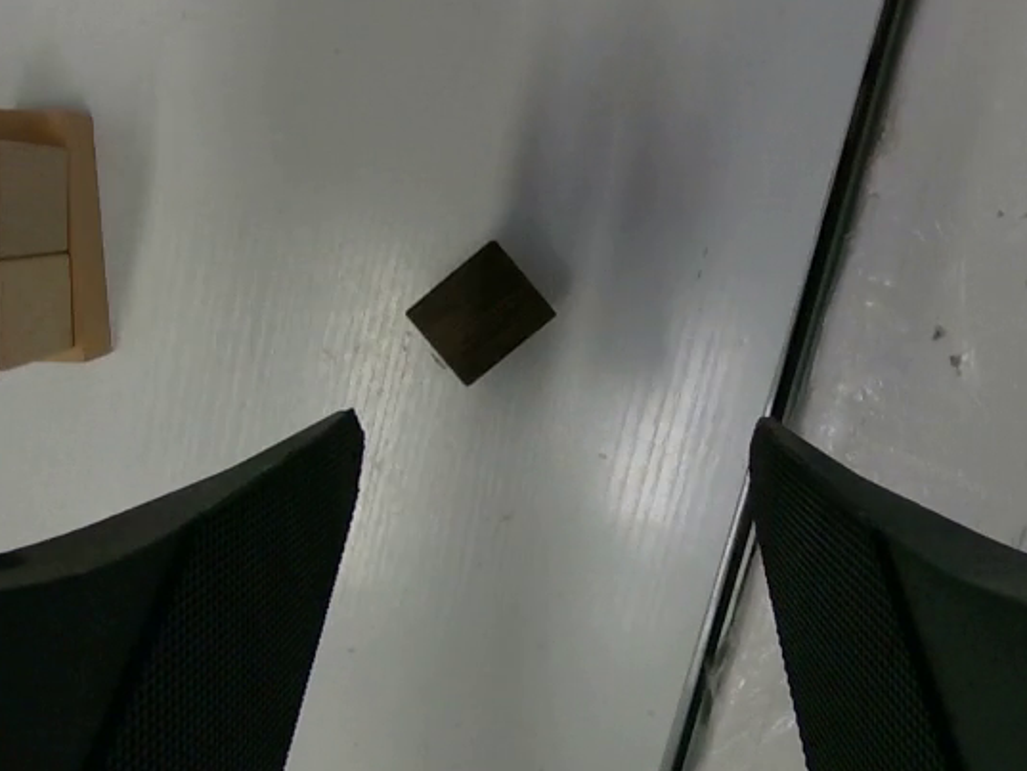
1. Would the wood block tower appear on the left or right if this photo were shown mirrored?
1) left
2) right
2
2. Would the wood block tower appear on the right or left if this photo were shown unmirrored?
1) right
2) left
2
